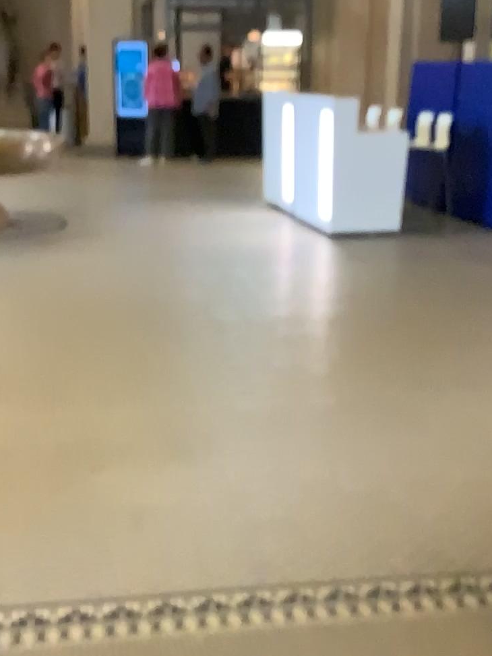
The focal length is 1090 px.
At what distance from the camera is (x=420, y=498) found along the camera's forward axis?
375cm

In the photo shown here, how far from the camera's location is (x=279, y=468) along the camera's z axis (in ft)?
13.2

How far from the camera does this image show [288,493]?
378cm

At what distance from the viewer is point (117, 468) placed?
400 centimetres

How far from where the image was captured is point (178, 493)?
3768 millimetres
